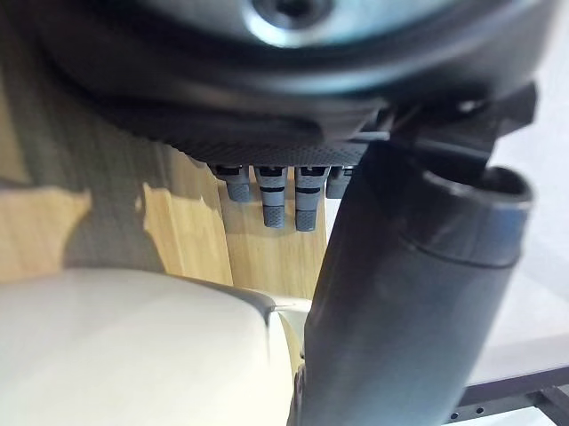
Input: Identify whichever of the spot at (349, 159) and the spot at (530, 44) lies farther from the camera. Answer in a sentence.
Output: The spot at (349, 159) is further.
Input: Please compare the spot at (344, 35) and the spot at (56, 95) and say which is nearer to the camera. Tell me briefly.
Output: the spot at (344, 35)
Input: I'd like the distance from the camera to the spot at (217, 289). Tell me briefly.
Output: Looks like 7.2 cm.
Input: Is the spot at (25, 233) nearer than 10 cm to the camera or not? Reply YES or NO.
Output: YES
Input: Distance from the spot at (349, 159) to the spot at (25, 233)? Tell me briefly.
Output: Somewhere around 7.6 cm.
Input: How much distance separates the camera from the spot at (20, 133)? Tell me briefly.
Output: Close to 6.0 cm.
Input: Can you measure the spot at (20, 133) to the spot at (530, 44)? Answer in a sentence.
Output: It's about 9.9 cm.
